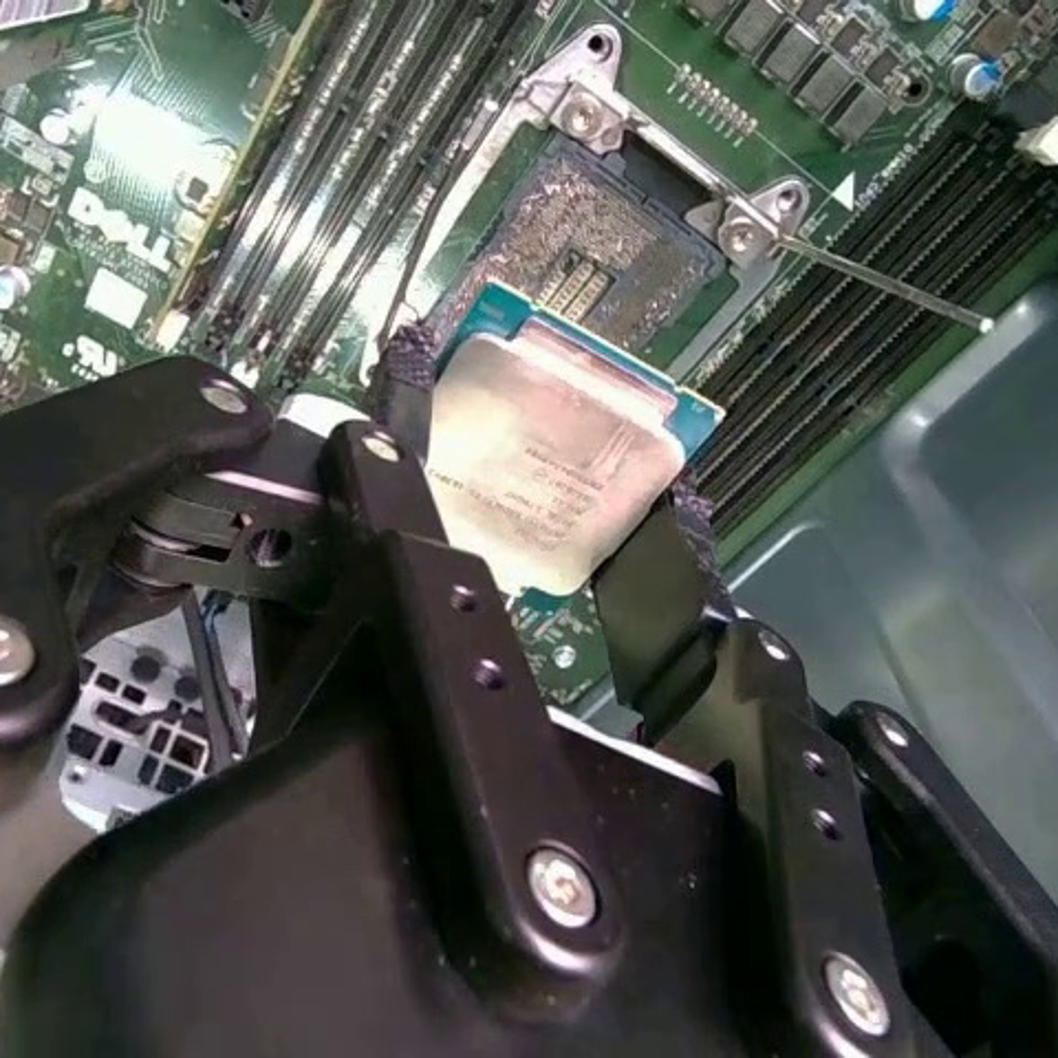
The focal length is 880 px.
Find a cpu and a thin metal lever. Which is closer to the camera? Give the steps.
Cpu: pixel (574, 468), depth ≈ 14.4 cm
Thin metal lever: pixel (889, 283), depth ≈ 21.0 cm
Compare the depths: 14.4 < 21.0
Closer to the camera: cpu
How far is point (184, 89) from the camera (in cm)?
19.6
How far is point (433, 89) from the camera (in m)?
0.191
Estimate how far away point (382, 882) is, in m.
0.063
